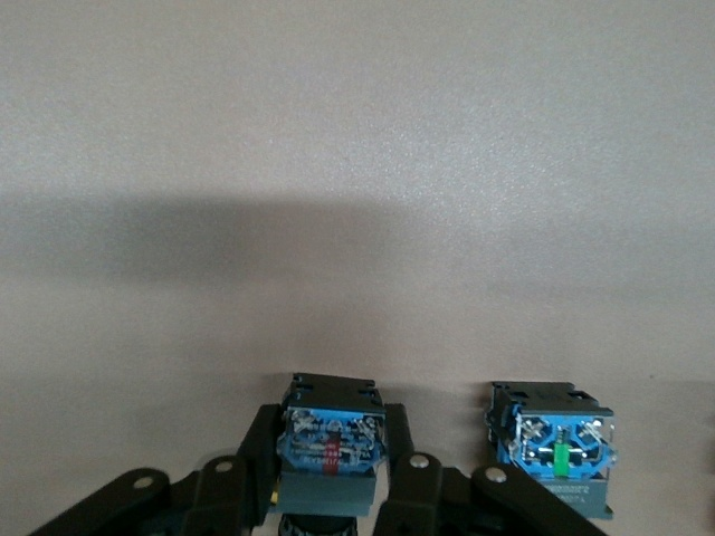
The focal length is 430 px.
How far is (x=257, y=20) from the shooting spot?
0.143 meters

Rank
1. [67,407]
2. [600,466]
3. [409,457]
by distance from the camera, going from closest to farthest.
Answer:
[409,457] < [600,466] < [67,407]

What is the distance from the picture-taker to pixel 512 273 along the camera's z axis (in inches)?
6.24

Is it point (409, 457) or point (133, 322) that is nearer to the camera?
point (409, 457)

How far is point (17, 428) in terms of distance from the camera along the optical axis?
0.162 m

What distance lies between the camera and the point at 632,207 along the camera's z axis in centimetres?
15.6

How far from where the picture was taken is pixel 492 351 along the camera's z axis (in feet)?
0.534

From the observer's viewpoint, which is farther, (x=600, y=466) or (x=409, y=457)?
(x=600, y=466)

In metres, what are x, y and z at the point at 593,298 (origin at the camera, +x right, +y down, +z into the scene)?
(0.087, 0.011, 0.161)

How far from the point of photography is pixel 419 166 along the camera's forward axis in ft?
0.498

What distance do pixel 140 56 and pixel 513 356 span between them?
16.9 centimetres

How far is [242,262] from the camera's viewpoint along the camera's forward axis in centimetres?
15.5

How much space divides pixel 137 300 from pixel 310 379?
6.9 centimetres

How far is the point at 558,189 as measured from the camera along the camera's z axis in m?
0.154

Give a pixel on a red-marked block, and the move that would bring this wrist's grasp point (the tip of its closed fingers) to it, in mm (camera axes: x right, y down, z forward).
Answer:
(332,442), offset (2, -3, -23)

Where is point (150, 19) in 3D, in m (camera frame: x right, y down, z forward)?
(-0.070, -0.083, 0.142)

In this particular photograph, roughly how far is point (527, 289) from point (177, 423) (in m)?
0.141

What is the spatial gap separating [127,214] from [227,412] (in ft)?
0.266
